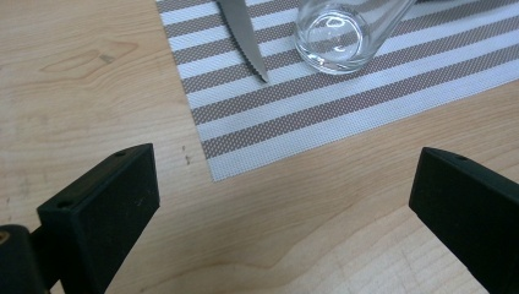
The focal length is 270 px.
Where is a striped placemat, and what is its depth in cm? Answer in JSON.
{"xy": [447, 56], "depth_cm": 19.0}
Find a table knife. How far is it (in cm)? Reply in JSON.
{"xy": [244, 31], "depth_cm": 18.1}
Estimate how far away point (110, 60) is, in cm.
17.4
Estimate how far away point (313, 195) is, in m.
0.155
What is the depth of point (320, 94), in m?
0.175
